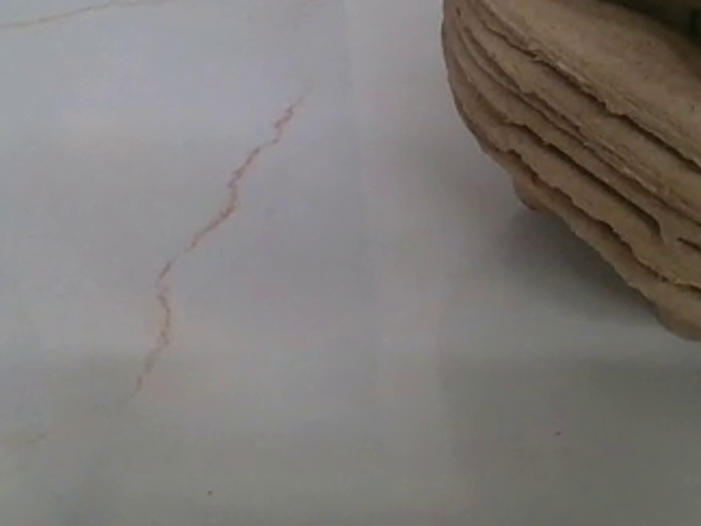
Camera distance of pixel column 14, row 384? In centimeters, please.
It's 18.9 centimeters away.
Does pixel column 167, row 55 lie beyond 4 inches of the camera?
Yes
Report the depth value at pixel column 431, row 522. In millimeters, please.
165 millimeters or so.
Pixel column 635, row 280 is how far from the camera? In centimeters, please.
Roughly 14.6 centimeters from the viewpoint.
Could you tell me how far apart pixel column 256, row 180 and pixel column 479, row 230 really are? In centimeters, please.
Somewhere around 5.9 centimeters.
